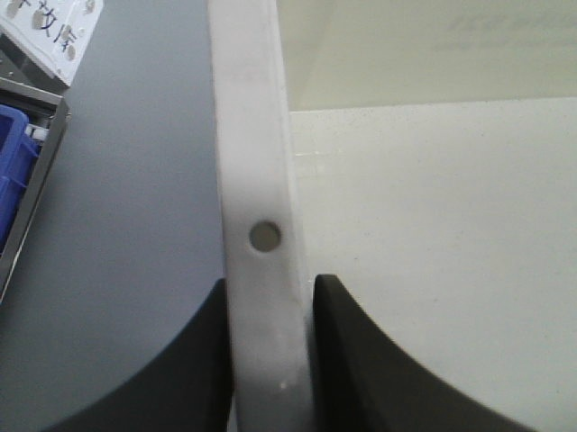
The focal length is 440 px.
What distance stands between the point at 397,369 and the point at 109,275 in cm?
101.3

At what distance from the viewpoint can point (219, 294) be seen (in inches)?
4.11

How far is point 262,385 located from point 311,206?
0.239 metres

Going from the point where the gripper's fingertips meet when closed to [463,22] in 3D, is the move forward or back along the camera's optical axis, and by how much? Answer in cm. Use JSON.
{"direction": "forward", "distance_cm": 11.8}

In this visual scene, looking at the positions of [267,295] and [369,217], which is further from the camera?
[369,217]

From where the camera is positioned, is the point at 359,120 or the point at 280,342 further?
the point at 359,120

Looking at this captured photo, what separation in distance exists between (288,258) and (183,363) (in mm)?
27

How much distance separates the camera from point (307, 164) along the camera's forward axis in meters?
0.333

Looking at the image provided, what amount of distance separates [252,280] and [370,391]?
1.15 inches

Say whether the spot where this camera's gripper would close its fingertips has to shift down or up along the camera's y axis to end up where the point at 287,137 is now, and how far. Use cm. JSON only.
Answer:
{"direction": "up", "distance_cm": 4.3}

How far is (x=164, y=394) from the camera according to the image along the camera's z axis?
6.9cm

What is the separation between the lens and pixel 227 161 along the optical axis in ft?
0.302

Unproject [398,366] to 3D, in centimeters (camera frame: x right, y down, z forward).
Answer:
(2.1, 2.9, 7.7)

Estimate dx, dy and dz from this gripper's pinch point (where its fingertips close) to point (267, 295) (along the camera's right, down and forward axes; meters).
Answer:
(-0.002, -0.011, -0.034)

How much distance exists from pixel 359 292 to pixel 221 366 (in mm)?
220

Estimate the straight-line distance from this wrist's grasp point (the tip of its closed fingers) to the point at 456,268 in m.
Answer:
0.230

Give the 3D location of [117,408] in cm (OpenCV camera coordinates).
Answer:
(-2.3, 3.0, 6.5)

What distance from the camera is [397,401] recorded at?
0.066 m

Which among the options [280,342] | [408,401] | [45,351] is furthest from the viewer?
[45,351]

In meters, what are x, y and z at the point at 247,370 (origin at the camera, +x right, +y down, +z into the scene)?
(-0.006, 0.033, 0.085)

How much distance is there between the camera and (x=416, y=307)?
11.68 inches

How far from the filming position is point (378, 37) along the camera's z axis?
0.780ft

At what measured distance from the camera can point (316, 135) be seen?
0.346 meters

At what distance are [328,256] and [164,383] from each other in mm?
245

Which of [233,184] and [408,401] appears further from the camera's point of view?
[233,184]

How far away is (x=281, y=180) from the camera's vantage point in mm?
90

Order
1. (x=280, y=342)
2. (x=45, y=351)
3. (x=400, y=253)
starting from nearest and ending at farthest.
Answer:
(x=280, y=342), (x=400, y=253), (x=45, y=351)
